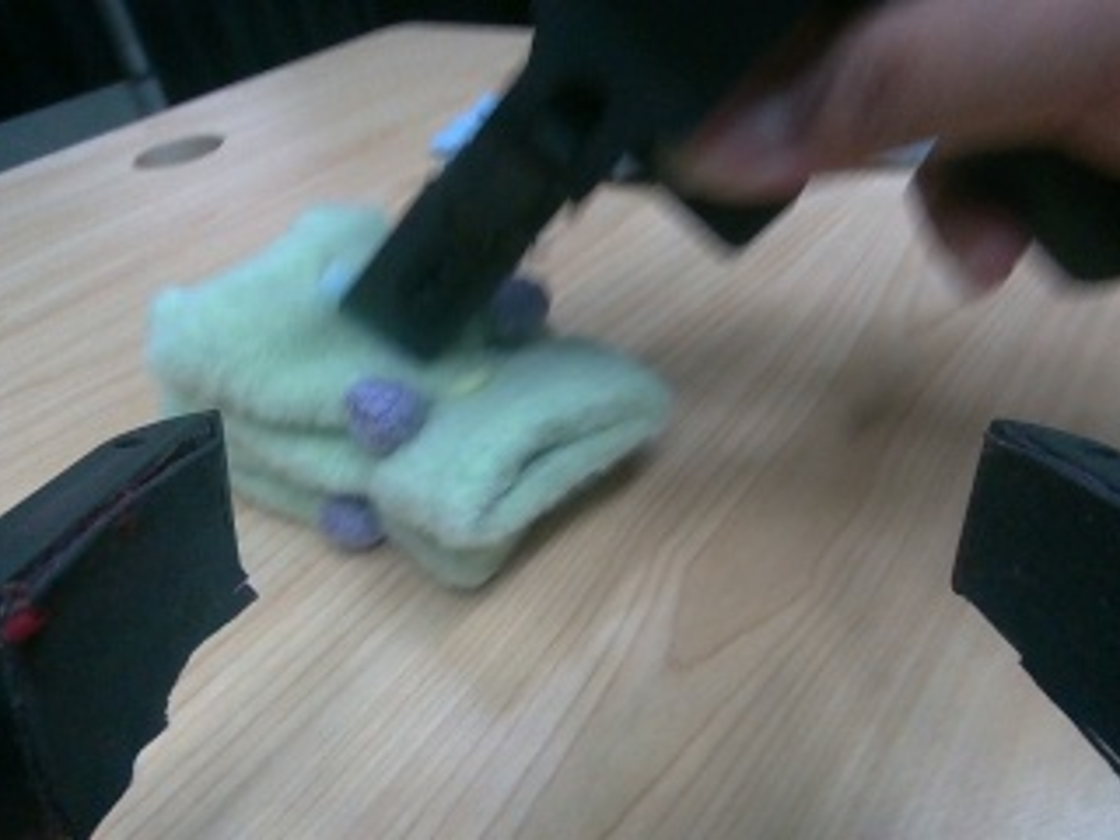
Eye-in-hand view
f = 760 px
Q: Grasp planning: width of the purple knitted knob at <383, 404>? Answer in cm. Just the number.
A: 1.5
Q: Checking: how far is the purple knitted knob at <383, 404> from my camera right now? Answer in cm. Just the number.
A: 15.0
